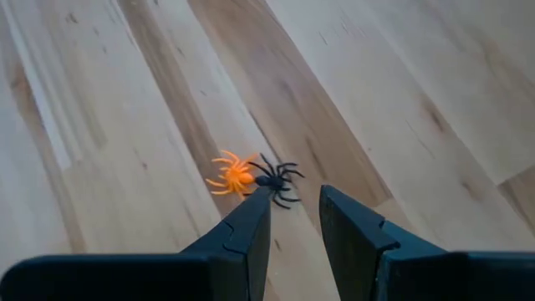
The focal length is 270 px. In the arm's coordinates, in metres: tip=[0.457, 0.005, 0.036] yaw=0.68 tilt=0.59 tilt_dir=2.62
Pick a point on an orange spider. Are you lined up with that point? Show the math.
Orange spider: at (232, 176)
Going straight down, the gripper lands at: (309, 197)
Offset right in the picture ~ -0.044 m
Offset up in the picture ~ 0.012 m
Picture right, in the arm's axes = (cos(yaw), sin(yaw)) = (cos(0.68), sin(0.68)) = (0.778, 0.629)
Picture up, in the arm's axes = (-sin(yaw), cos(yaw)) = (-0.629, 0.778)
Move = offset right * picture right + offset up * picture up = -0.044 * (0.778, 0.629) + 0.012 * (-0.629, 0.778) = (-0.042, -0.018) m
Target = tip + move = (0.457, 0.005) + (-0.042, -0.018) = (0.415, -0.013) m
Distance to move = sqrt((-0.042)**2 + (-0.018)**2) = 0.046 m
Lined up (within 0.02 m)? 0.046 >= 0.02, so no
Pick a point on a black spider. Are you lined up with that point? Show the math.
Black spider: at (277, 181)
Going straight down, the gripper lands at: (309, 197)
Offset right in the picture ~ -0.018 m
Offset up in the picture ~ 0.009 m
Picture right, in the arm's axes = (cos(yaw), sin(yaw)) = (cos(0.68), sin(0.68)) = (0.778, 0.629)
Picture up, in the arm's axes = (-sin(yaw), cos(yaw)) = (-0.629, 0.778)
Move = offset right * picture right + offset up * picture up = -0.018 * (0.778, 0.629) + 0.009 * (-0.629, 0.778) = (-0.020, -0.004) m
Target = tip + move = (0.457, 0.005) + (-0.020, -0.004) = (0.437, 0.001) m
Distance to move = sqrt((-0.020)**2 + (-0.004)**2) = 0.02040 m
Lined up (within 0.02 m)? 0.02040 >= 0.02, so no
